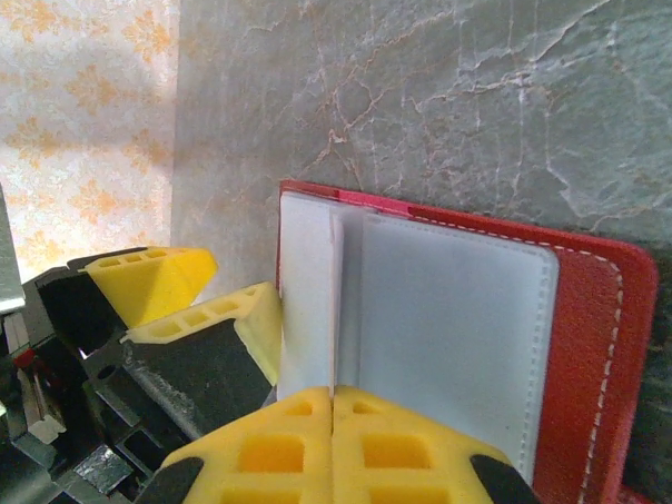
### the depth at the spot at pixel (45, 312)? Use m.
About 0.172 metres

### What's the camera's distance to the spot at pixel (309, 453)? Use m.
About 0.067 metres

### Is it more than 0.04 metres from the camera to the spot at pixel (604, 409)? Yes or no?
Yes

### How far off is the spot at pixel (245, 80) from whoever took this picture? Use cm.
About 26.8 centimetres

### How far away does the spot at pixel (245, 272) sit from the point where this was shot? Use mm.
About 275 millimetres

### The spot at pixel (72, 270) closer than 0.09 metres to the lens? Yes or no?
No

